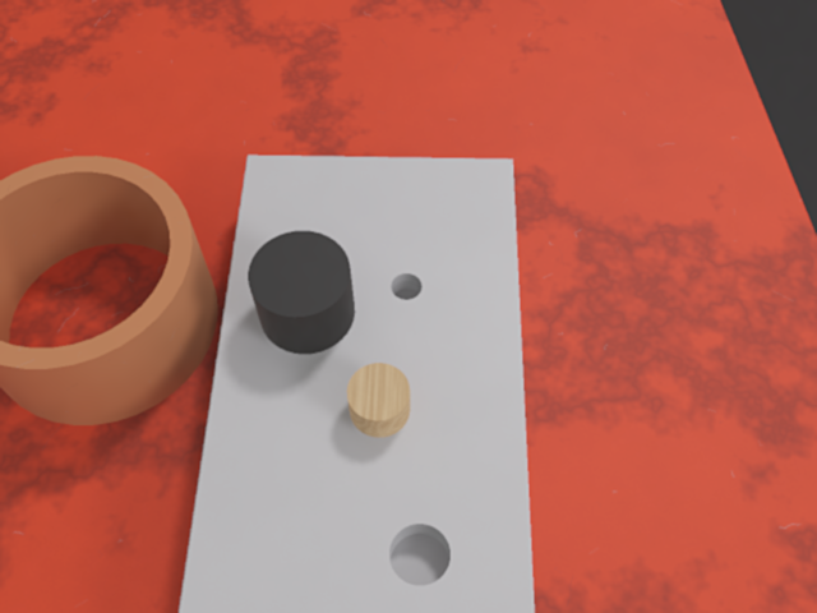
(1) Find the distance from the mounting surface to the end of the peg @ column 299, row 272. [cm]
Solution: 3
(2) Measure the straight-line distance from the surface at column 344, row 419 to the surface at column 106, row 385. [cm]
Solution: 9
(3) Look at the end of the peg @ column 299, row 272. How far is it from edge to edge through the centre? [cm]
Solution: 3
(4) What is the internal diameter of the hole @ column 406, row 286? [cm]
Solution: 1
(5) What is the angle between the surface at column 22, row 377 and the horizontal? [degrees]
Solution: 90
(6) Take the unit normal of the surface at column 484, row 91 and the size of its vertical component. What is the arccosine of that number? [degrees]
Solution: 0
